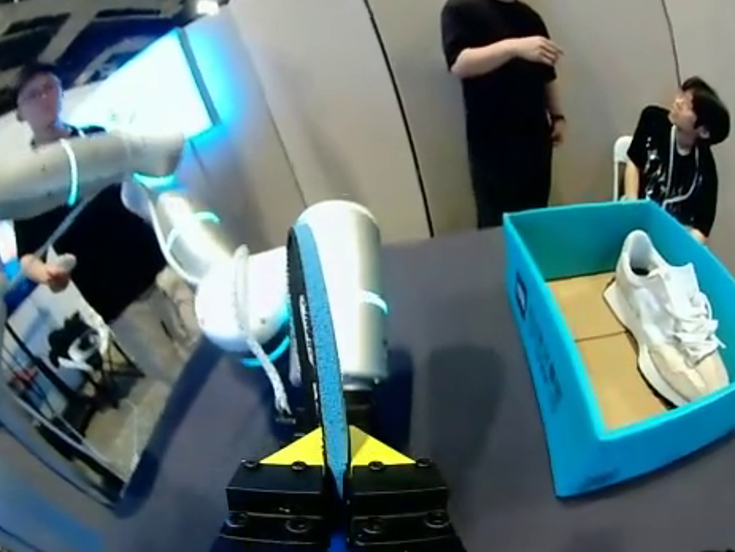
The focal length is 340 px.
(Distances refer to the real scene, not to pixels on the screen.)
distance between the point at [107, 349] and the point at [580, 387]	257.3 cm
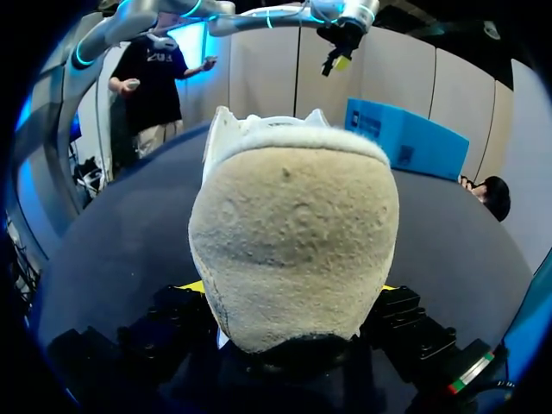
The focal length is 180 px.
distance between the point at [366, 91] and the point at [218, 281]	203.0 cm
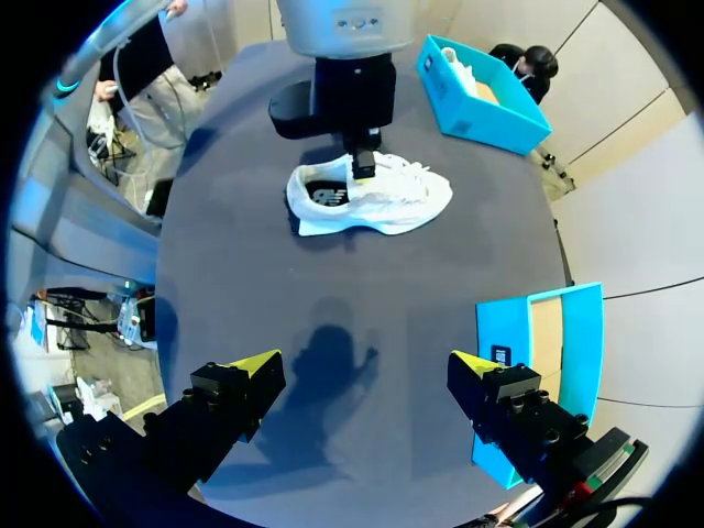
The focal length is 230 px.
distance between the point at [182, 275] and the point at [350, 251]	33.3 cm
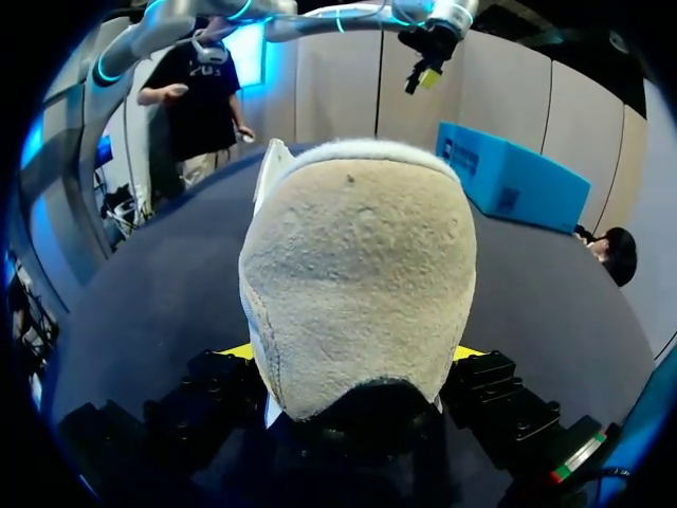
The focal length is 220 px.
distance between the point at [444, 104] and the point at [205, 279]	187.6 cm
